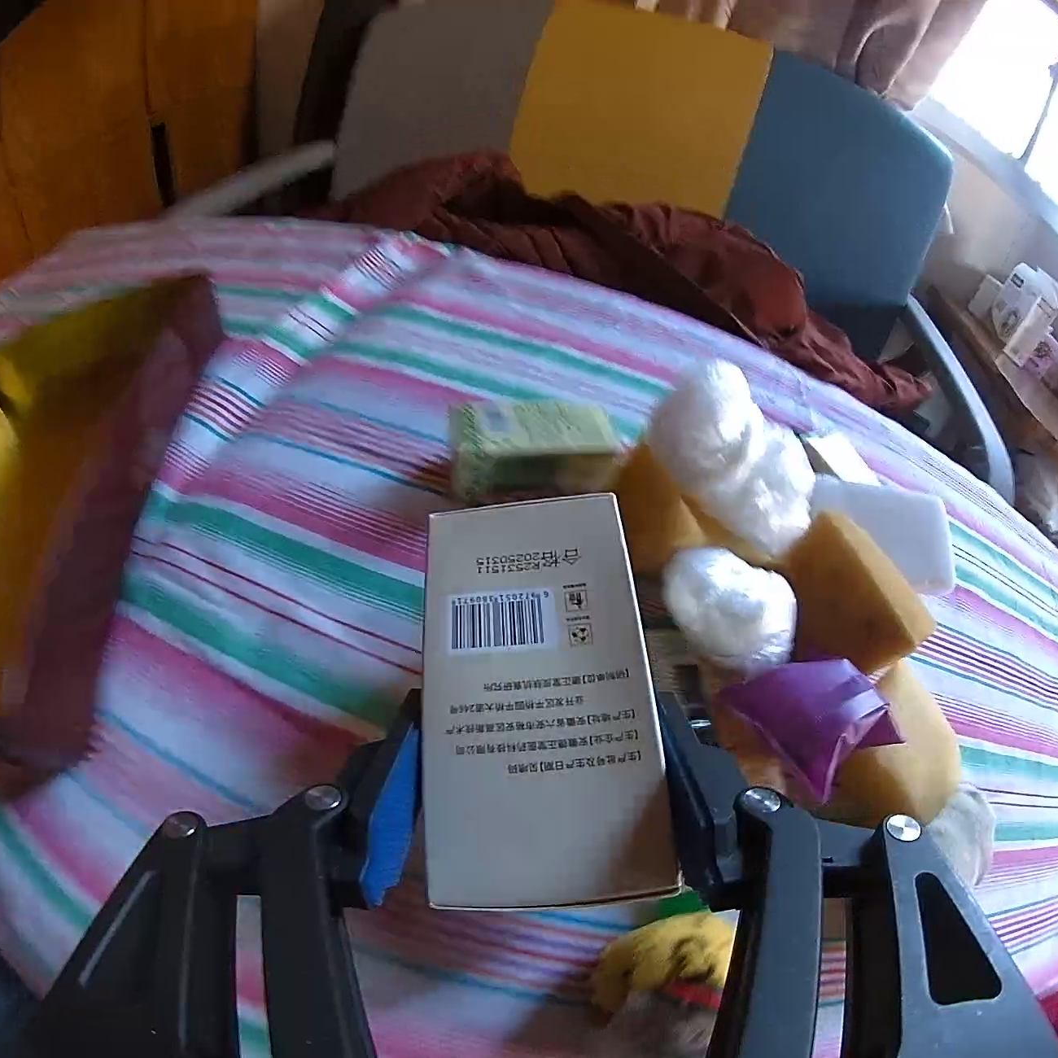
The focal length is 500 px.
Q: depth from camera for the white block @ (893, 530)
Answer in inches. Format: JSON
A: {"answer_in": 8.6}
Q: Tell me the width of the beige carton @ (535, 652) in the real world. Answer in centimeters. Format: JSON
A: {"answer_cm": 5.1}
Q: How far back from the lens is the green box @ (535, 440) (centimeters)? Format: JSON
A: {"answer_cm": 20.4}
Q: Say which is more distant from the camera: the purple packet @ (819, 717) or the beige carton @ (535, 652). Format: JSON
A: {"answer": "purple packet"}
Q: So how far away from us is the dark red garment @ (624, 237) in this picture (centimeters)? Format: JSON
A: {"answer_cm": 39.7}
